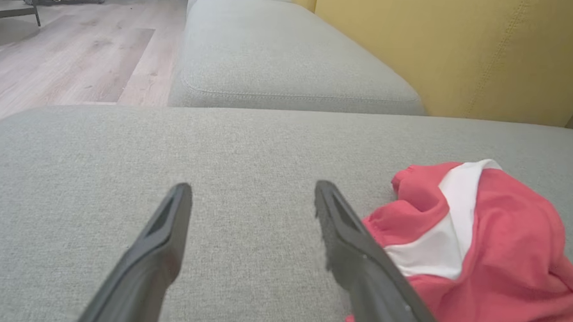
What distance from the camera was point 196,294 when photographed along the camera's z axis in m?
0.208

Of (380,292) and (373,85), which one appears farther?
(373,85)

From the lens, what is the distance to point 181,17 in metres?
2.543

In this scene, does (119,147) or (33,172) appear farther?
(119,147)

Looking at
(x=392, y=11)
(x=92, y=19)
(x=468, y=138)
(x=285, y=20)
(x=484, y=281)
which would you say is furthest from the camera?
(x=92, y=19)

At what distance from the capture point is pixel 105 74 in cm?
139.5

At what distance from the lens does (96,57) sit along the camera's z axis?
155.8cm

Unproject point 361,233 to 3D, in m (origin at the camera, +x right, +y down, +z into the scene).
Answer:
(0.019, 0.019, 0.083)

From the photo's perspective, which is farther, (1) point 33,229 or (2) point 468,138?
(2) point 468,138

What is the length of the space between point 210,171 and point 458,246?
0.220 meters

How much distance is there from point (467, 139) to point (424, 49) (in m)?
0.413

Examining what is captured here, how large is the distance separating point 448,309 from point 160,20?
2745 mm

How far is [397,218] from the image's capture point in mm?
202

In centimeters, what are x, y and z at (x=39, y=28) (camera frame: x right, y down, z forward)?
(-160.8, -87.3, 184.1)

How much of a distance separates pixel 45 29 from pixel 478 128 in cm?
245.1

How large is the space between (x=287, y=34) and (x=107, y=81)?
0.919 meters

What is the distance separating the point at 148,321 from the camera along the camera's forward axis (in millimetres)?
65

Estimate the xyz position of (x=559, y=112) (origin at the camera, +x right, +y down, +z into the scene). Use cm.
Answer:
(59.9, -10.6, 73.2)

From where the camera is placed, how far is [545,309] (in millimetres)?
202

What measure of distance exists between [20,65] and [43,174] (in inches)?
61.65

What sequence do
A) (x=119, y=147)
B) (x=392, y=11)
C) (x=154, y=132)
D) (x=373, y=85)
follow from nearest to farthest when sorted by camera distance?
(x=119, y=147) → (x=154, y=132) → (x=373, y=85) → (x=392, y=11)

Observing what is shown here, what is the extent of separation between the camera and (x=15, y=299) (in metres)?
0.181

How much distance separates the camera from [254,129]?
408mm
